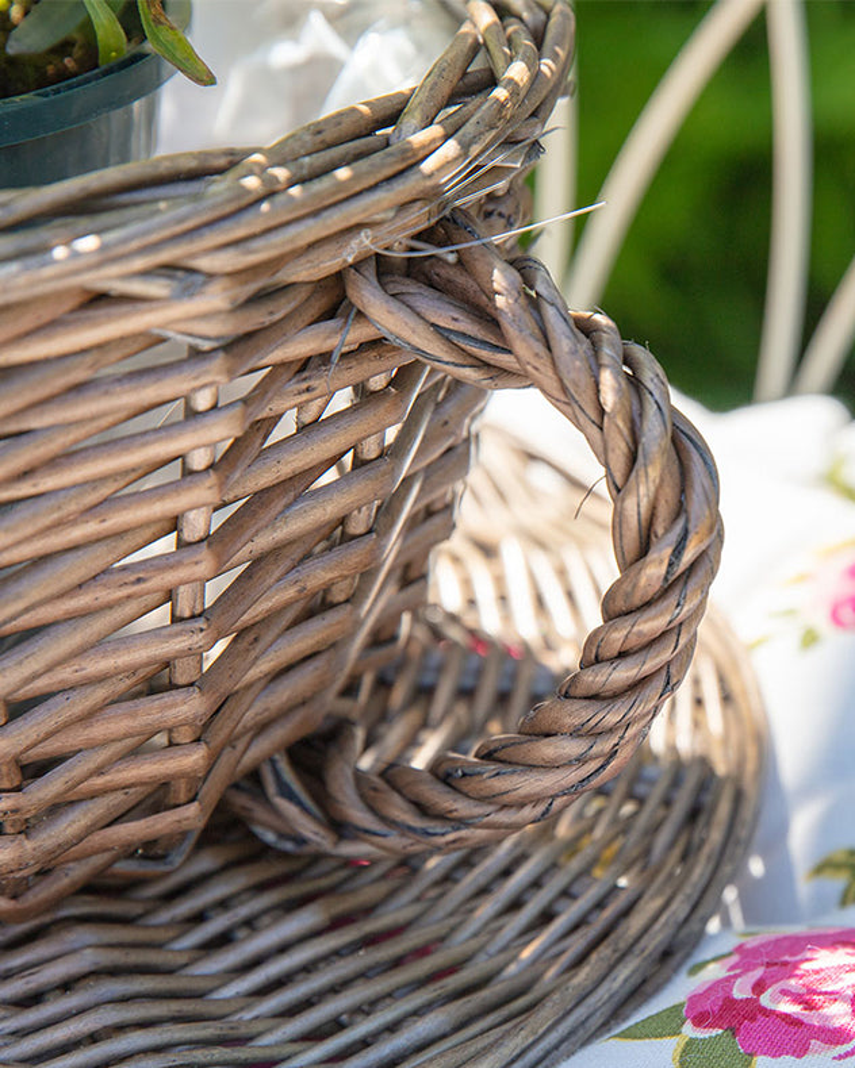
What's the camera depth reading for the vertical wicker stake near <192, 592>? 33.4 cm
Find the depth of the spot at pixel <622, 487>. 32.4 cm
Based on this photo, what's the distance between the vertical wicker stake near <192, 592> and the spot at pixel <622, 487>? 8.0 cm
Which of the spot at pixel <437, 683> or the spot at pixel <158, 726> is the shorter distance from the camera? The spot at pixel <158, 726>
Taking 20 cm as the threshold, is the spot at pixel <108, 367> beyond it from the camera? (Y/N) Y
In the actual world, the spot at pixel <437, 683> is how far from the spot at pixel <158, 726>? 13.3 cm
